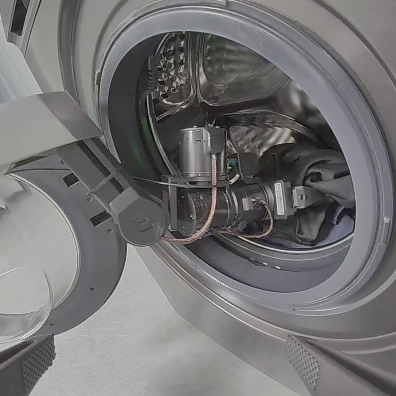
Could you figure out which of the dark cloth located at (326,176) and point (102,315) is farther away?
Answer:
Point (102,315)
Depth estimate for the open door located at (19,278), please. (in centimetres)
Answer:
About 37.0 centimetres
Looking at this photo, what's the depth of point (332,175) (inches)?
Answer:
About 13.0 inches
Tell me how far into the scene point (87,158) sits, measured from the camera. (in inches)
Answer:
About 9.0 inches
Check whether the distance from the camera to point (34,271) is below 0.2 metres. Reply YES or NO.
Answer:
NO
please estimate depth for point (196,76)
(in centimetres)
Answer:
About 53.5 centimetres
